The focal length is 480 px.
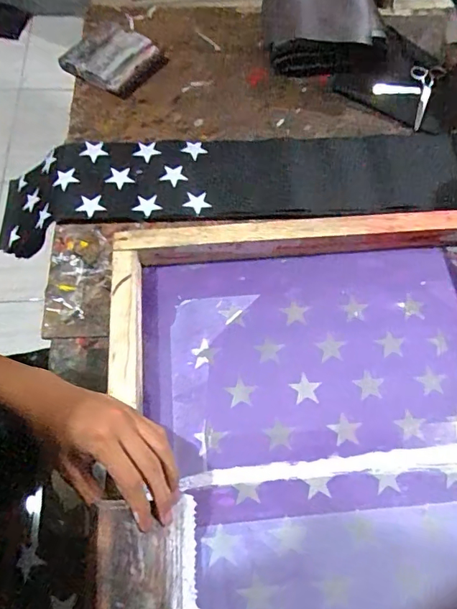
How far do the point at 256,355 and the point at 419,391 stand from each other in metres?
0.180

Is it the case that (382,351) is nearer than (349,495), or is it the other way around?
(349,495)

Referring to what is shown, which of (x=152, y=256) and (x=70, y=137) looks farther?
(x=70, y=137)

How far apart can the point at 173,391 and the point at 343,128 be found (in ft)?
1.445

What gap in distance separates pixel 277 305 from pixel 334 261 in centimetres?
9.5

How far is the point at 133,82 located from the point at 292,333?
1.346ft

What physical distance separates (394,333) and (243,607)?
318 mm

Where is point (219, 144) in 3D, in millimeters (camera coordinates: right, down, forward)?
(-12, -211, 631)

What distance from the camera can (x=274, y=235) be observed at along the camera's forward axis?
0.540m

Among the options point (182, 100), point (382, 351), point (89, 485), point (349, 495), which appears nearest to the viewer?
point (89, 485)

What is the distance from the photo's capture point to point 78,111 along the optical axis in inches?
25.28

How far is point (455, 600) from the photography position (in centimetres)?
42.3

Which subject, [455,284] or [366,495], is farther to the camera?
[455,284]

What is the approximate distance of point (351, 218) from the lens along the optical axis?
564mm

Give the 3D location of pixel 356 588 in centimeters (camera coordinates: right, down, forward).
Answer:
(11.4, 25.3, 42.5)

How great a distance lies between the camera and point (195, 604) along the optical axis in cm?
41.6

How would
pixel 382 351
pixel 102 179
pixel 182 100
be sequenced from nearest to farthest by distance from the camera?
pixel 382 351 → pixel 102 179 → pixel 182 100

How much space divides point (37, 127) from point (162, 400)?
1009 mm

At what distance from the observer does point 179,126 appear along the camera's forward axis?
0.650 m

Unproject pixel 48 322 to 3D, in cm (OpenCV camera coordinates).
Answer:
(-19.9, 1.9, 52.8)

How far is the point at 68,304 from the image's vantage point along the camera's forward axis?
53.7 cm

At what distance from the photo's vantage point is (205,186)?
1.987 ft

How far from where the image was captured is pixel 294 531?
44.7cm
